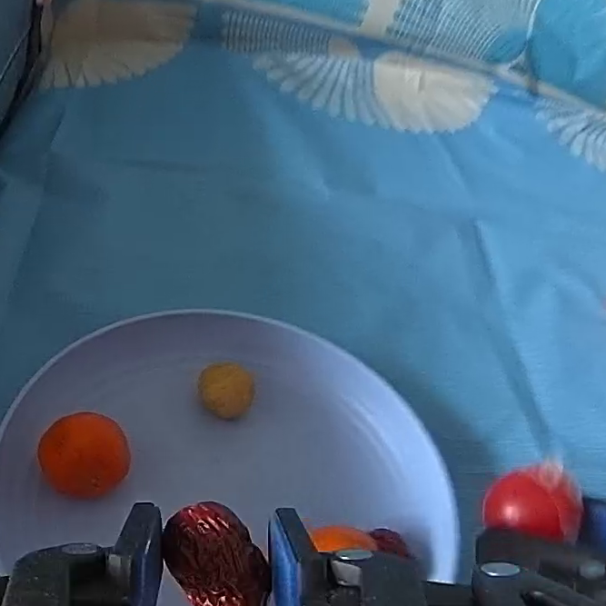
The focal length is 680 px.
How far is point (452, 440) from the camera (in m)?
0.34
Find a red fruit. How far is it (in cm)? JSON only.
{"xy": [538, 499], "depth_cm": 18.6}
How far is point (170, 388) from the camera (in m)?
0.32
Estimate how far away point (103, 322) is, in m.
0.35
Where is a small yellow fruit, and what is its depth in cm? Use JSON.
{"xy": [225, 388], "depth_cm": 31.2}
